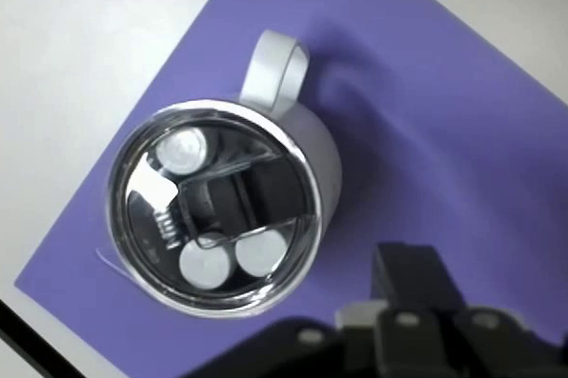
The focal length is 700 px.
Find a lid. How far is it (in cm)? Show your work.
Pixel: (213, 184)
Endpoints: (215, 100), (215, 316)
Size in the image = 316 - 100 = 216 px
Real size: about 8.6 cm
Distance = focal length * real size / size in the image = 700 * 8.6 / 216 = 27.9 cm
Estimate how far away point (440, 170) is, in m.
0.345
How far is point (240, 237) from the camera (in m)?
0.275
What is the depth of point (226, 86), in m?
0.356
